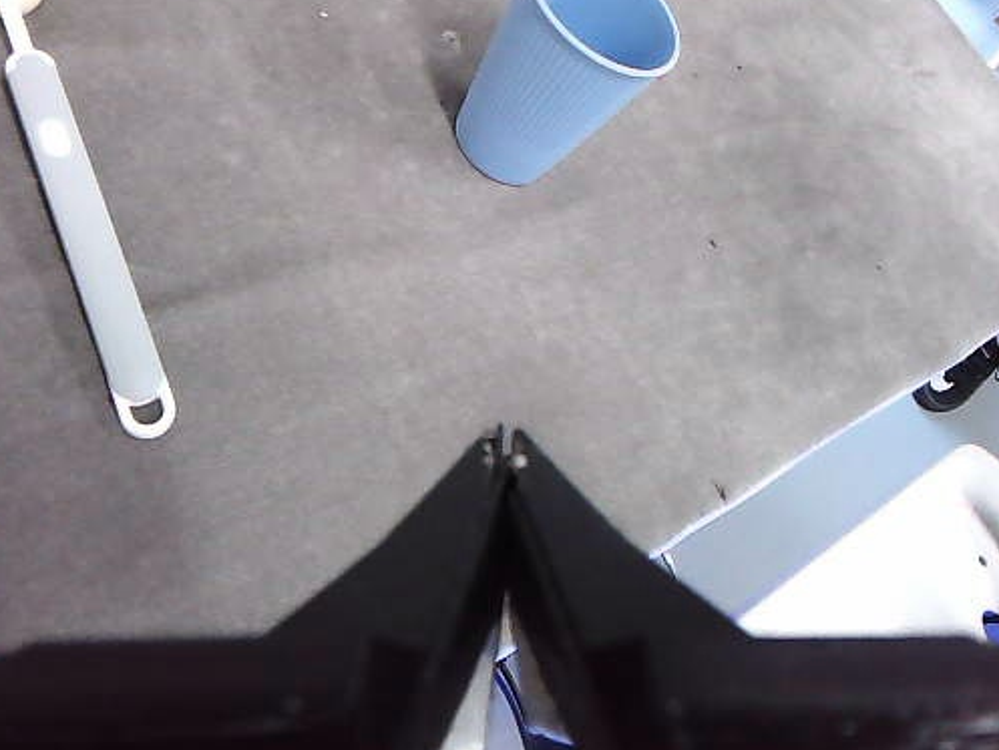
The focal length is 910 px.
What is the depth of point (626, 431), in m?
0.443
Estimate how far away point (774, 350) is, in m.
0.527
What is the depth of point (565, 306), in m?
0.467
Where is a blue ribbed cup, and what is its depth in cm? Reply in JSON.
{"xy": [549, 103], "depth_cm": 44.5}
